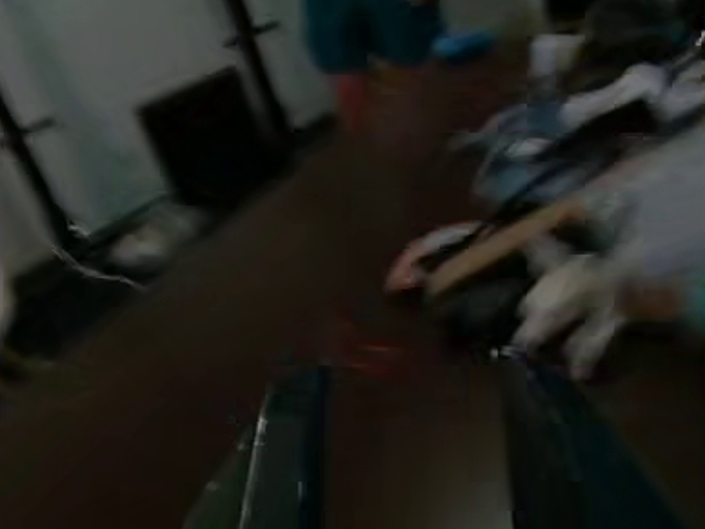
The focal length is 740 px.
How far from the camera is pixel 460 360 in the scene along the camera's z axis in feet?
1.345

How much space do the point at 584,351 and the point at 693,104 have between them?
277mm

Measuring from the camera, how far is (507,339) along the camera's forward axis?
39.6 centimetres

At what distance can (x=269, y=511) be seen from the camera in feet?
0.247

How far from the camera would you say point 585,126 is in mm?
559

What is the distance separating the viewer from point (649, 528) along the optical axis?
0.246 feet

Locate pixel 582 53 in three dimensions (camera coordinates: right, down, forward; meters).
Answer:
(0.243, -0.222, 0.777)

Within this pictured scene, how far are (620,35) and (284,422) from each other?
729 millimetres

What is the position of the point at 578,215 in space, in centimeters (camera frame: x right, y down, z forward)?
(12.6, -2.7, 41.0)

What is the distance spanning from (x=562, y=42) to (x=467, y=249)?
0.427 meters

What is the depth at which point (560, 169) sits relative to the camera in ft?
1.765

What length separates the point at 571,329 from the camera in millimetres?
376

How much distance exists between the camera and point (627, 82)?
1.851ft

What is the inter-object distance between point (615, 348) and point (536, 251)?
70 mm

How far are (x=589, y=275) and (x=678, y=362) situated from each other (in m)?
0.061

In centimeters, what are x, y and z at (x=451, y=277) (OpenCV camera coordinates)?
(5.9, 0.8, 43.6)

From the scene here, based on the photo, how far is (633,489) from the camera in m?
0.080
